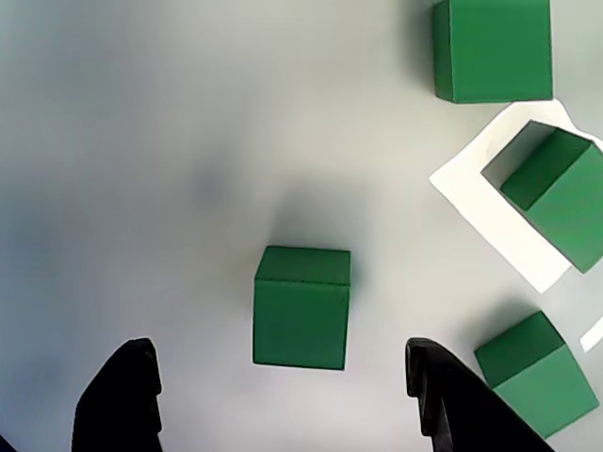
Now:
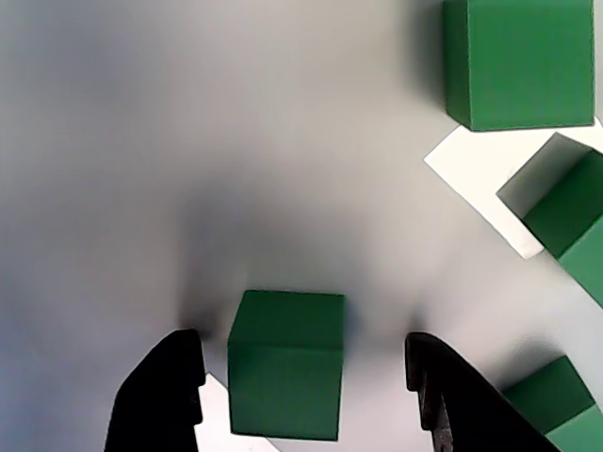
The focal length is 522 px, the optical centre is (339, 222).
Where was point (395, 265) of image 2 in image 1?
[393, 225]
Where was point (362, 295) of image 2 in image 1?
[365, 251]
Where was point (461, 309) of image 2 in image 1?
[449, 266]
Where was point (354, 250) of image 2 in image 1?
[359, 211]
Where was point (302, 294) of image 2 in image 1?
[315, 249]
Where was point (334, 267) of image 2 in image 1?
[342, 226]
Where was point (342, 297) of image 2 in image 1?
[349, 252]
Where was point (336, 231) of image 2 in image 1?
[344, 195]
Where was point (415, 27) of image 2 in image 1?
[410, 29]
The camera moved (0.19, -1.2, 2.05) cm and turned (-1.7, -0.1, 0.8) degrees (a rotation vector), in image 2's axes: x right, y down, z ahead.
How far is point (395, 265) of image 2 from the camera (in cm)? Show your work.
Match in image 1: (393, 225)
Lens distortion: small
With the camera's turn undone = (393, 225) rotated by (1.7, 0.1, -0.8) degrees = (394, 209)
Shift in y = 209 - 265 = -56 px
Pixels from centre = 209 - 222 = -13 px
Depth = (focal length · move down - pixels from centre · move ahead) / shift = (522 · (-1.2) - (-13) · 2.05) / (-56) = (-626.4 - (-26.65)) / (-56) = -599.75 / (-56) = 10.7 cm
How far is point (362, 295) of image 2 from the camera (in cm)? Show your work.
Match in image 1: (365, 251)
Lens distortion: small
With the camera's turn undone = (365, 251) rotated by (1.7, 0.1, -0.8) degrees = (366, 235)
Shift in y = 235 - 295 = -60 px
Pixels from centre = 235 - 222 = 13 px
Depth = (focal length · move down - pixels from centre · move ahead) / shift = (522 · (-1.2) - 13 · 2.05) / (-60) = (-626.4 - 26.65) / (-60) = -653.05 / (-60) = 10.9 cm
